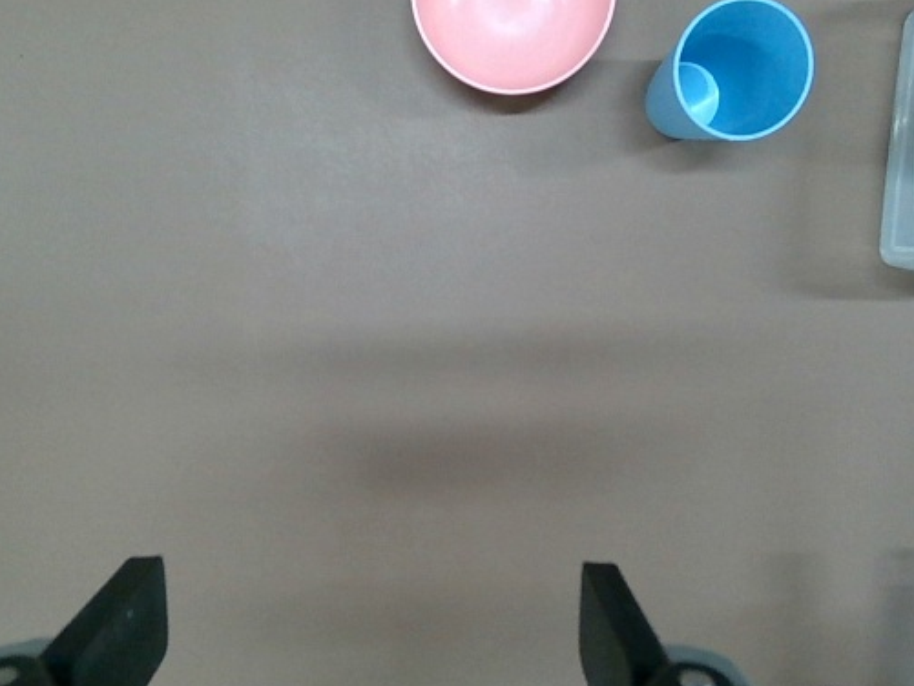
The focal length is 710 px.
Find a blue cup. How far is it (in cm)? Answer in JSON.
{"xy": [736, 79], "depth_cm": 48.8}
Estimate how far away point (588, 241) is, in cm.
53.5
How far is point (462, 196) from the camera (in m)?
0.53
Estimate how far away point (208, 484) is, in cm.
56.4
